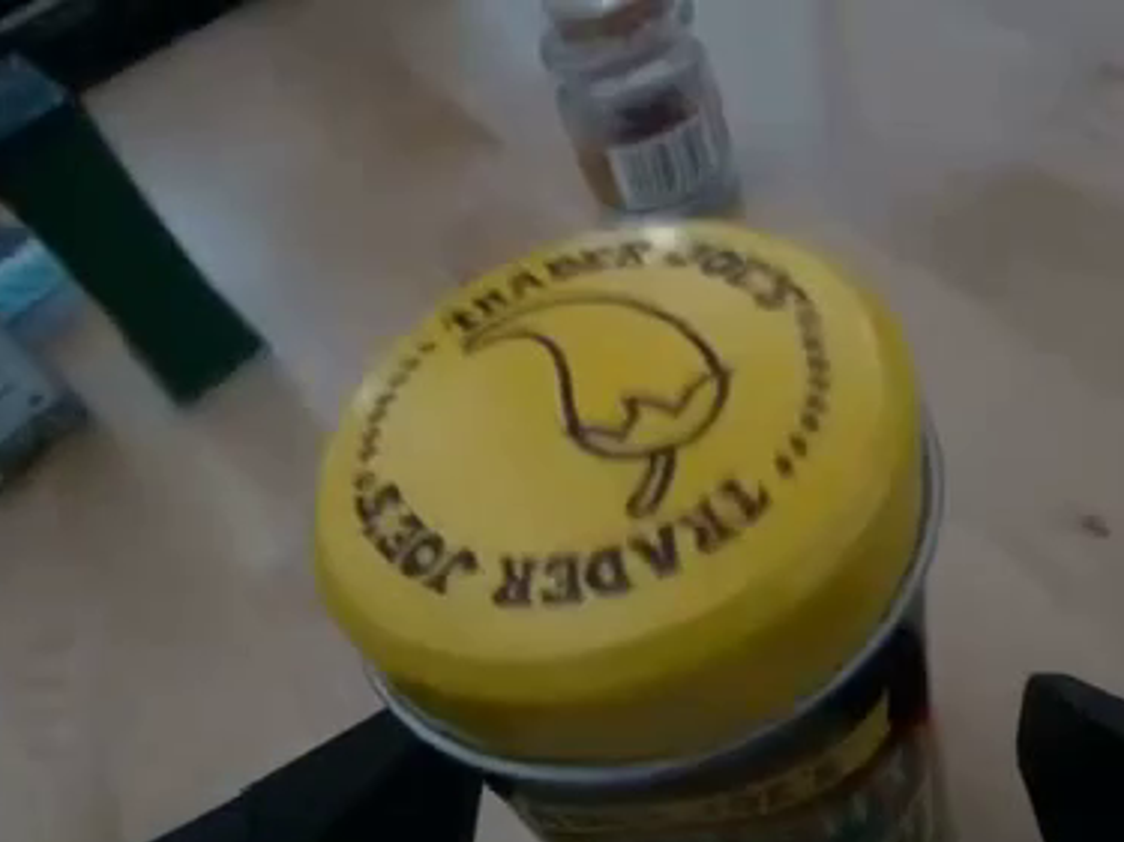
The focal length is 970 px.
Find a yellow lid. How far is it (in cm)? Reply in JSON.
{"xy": [621, 489], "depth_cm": 7.1}
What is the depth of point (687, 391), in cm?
7.4
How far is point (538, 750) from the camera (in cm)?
7.1
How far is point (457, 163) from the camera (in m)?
0.324
